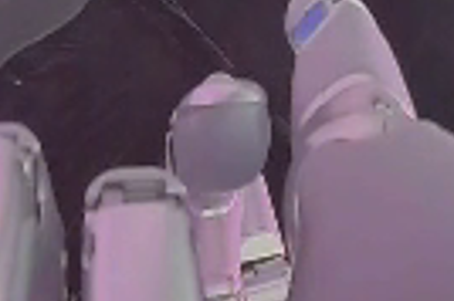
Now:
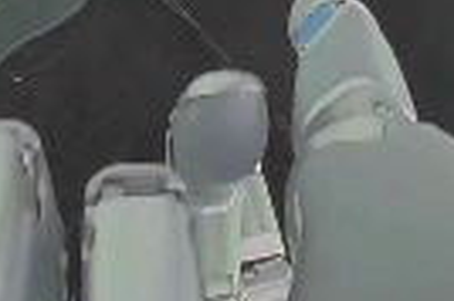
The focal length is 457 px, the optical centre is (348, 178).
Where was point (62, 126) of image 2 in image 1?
[62, 128]
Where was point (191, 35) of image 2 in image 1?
[190, 36]
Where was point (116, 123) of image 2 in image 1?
[116, 124]
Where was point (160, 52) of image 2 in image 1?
[160, 54]
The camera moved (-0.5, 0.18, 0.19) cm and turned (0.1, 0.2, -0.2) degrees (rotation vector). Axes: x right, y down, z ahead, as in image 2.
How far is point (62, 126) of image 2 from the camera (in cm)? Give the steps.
In image 1: (62, 128)
Lens distortion: too large to triangulate
Estimated depth: about 66.6 cm
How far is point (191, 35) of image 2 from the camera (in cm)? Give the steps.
In image 1: (190, 36)
Lens distortion: too large to triangulate
Estimated depth: about 89.6 cm
